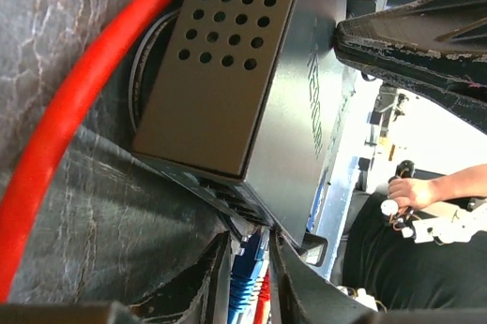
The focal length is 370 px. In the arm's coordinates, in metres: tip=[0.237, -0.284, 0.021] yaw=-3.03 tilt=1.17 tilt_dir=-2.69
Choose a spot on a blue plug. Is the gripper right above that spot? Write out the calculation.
Blue plug: pixel (249, 264)
Going straight down, the gripper lands at: (247, 238)
Error right in the image ≈ -0.006 m
Error up in the image ≈ -0.008 m
Image right, in the arm's axes = (cos(yaw), sin(yaw)) = (cos(-3.03), sin(-3.03)) = (-0.994, -0.111)
Image up, in the arm's axes = (-sin(yaw), cos(yaw)) = (0.111, -0.994)
Move = error right × image right + error up × image up = -0.006 × (-0.994, -0.111) + (-0.008) × (0.111, -0.994) = (0.005, 0.009) m
Target = tip + move = (0.237, -0.284) + (0.005, 0.009) = (0.242, -0.275) m
Distance to move = √(0.005² + 0.009²) = 0.010 m
Lined up (within 0.02 m)? 0.010 < 0.02, so yes
